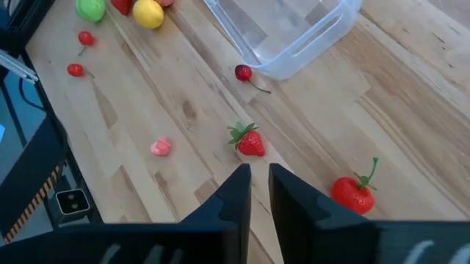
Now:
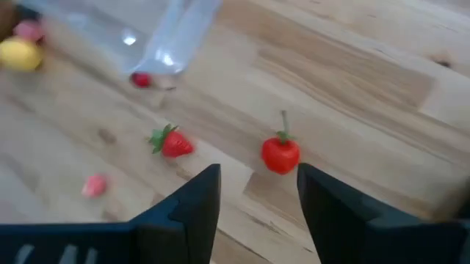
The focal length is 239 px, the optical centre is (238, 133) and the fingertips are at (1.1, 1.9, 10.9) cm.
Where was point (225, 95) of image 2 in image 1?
[316, 118]
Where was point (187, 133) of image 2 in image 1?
[264, 138]
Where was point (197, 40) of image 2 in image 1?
[312, 58]
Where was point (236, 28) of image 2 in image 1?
[355, 62]
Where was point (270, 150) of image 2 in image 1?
[344, 189]
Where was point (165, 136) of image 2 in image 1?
[245, 133]
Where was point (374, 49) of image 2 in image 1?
out of view
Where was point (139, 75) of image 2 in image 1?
[242, 69]
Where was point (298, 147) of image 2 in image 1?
[373, 197]
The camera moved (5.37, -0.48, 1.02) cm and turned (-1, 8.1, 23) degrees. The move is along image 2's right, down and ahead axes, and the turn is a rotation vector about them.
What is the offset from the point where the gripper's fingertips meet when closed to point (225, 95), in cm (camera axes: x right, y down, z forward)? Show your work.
Same point in image 1: (316, 118)
Lens distortion: small
Without the rotation = (316, 118) rotated by (1, -8.1, -23) degrees = (269, 93)
Shift in x = 269 - 225 = 44 px
Pixels from centre = 269 - 238 = 31 px
Depth = (focal length × move right - pixels from centre × move ahead) / shift = (239 × 5.37 - 31 × 1.02) / 44 = (1283.43 - 31.62) / 44 = 1251.81 / 44 = 28.5 cm
Right of the camera = (x - centre x) × depth / focal length = (225 - 238) × 28.5 / 239 = -1.6 cm
Down from the camera = (y - centre y) × depth / focal length = (95 - 133) × 28.5 / 239 = -4.5 cm
From the fingertips = (right, down, depth) - fingertips = (-1.6, -4.5, 28.5) - (1.1, 1.9, 10.9) = (-2.7, -6.4, 17.6) cm
Between the fingers? no
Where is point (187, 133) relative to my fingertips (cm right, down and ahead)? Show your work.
Same point in image 1: (264, 138)
Lens distortion: small
Without the rotation = (264, 138) rotated by (1, -8.1, -23) degrees = (230, 130)
Shift in x = 230 - 187 = 43 px
Pixels from centre = 230 - 238 = -8 px
Depth = (focal length × move right - pixels from centre × move ahead) / shift = (239 × 5.37 - (-8) × 1.02) / 43 = (1283.43 - (-8.16)) / 43 = 1291.59 / 43 = 30.0 cm
Right of the camera = (x - centre x) × depth / focal length = (187 - 238) × 30.0 / 239 = -6.4 cm
Down from the camera = (y - centre y) × depth / focal length = (133 - 133) × 30.0 / 239 = 0.0 cm
From the fingertips = (right, down, depth) - fingertips = (-6.4, 0.0, 30.0) - (1.1, 1.9, 10.9) = (-7.5, -1.9, 19.1) cm
Between the fingers? no
